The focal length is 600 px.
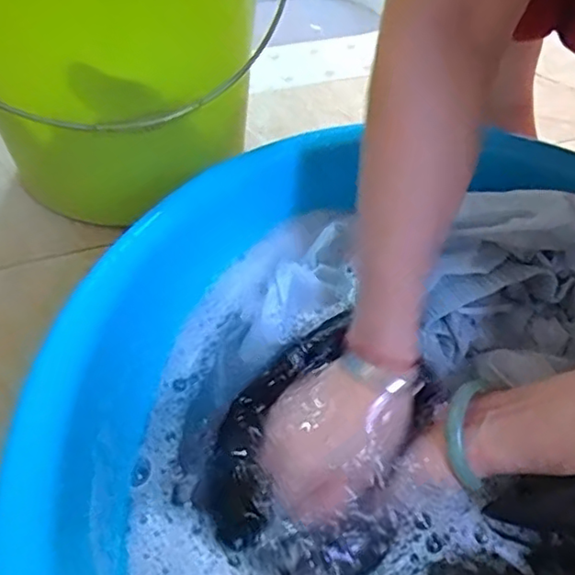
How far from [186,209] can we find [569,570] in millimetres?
312

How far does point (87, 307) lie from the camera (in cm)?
36.4

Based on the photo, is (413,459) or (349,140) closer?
(413,459)

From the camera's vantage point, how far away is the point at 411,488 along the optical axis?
1.264 ft

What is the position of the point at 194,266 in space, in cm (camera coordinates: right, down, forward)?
(-6.7, -1.6, 44.4)

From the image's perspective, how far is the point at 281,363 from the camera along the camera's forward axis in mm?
425

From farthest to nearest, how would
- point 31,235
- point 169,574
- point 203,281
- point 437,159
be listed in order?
point 31,235 → point 203,281 → point 169,574 → point 437,159

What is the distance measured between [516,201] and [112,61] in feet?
1.026

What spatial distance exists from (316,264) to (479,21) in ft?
0.723

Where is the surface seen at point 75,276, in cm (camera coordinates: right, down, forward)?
(-20.3, -1.2, 59.3)

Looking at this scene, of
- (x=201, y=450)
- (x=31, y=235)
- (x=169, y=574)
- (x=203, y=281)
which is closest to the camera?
(x=169, y=574)

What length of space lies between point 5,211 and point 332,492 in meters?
0.448

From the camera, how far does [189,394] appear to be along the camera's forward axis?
0.438 m

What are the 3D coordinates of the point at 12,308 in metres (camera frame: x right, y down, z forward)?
(-0.252, 0.016, 0.572)

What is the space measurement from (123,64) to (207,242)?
0.149 metres

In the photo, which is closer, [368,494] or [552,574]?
[552,574]

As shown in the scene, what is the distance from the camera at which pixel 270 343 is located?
0.440 meters

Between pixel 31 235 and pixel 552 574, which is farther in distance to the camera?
pixel 31 235

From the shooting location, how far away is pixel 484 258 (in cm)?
42.9

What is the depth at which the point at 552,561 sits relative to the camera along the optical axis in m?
0.344

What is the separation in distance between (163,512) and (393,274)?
20.6 centimetres

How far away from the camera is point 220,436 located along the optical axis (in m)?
0.414

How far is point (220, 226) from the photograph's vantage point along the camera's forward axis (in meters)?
0.445
